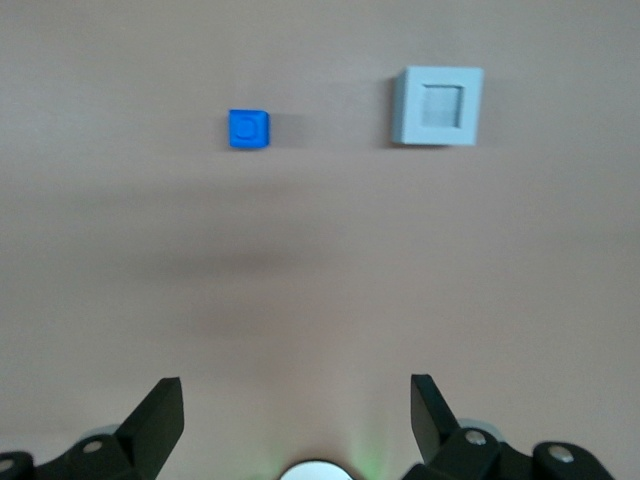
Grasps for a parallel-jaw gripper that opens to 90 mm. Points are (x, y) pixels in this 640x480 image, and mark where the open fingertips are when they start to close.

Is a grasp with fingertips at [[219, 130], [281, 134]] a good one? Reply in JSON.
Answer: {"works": true}

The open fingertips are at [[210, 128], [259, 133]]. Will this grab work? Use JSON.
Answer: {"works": false, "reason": "finger_hits_object"}

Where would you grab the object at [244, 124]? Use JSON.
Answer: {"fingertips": [[225, 128], [275, 130]]}

